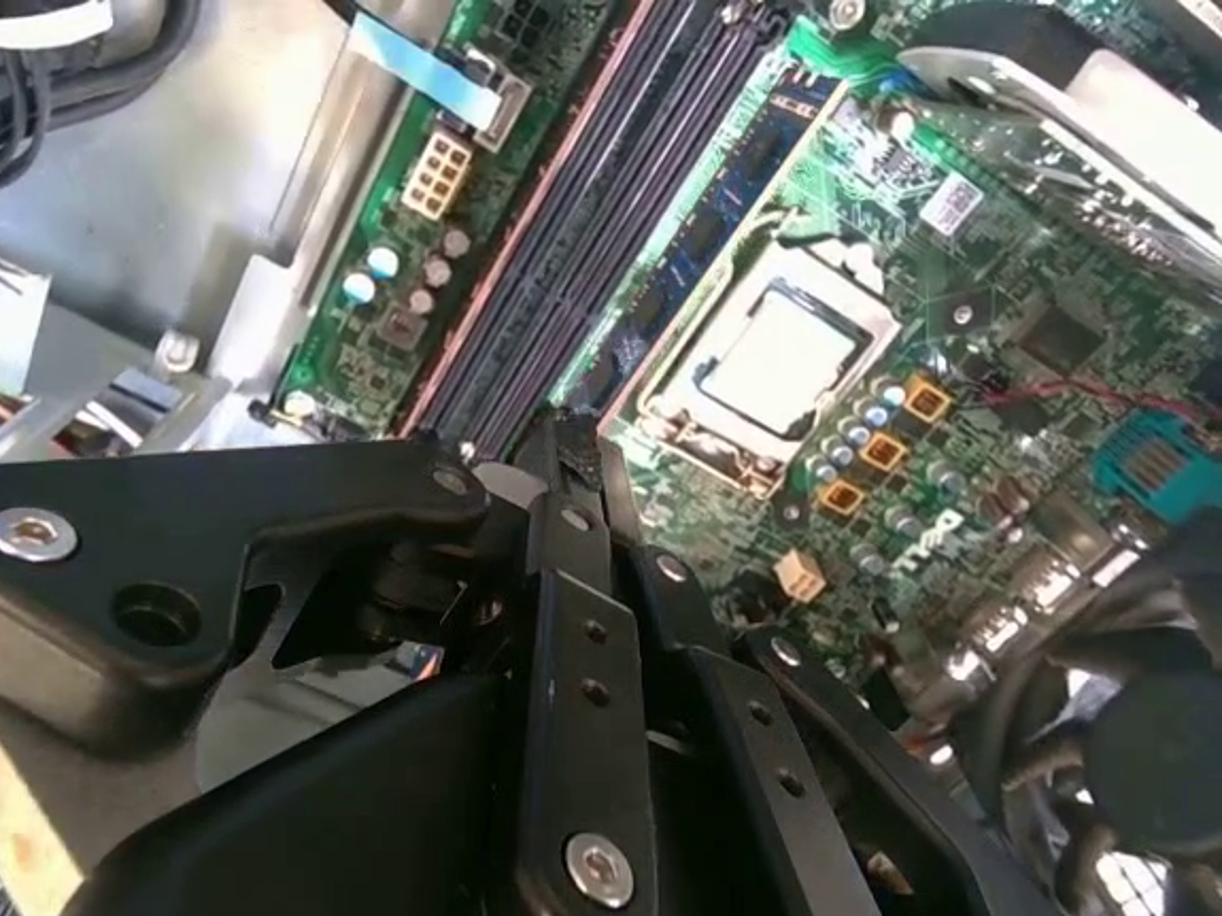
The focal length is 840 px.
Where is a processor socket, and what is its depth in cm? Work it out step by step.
Position in the image: (778, 362)
Opposite edges: (692, 461), (862, 245)
Apparent size = sqrt((862 - 692)**2 + (461 - 245)**2) = 275 px
Actual size ~ 7.5 cm
Depth = focal length * actual size / apparent size = 840 * 7.5 / 275 = 22.9 cm
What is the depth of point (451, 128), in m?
0.197
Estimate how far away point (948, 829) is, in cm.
9.2
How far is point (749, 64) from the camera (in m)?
0.198
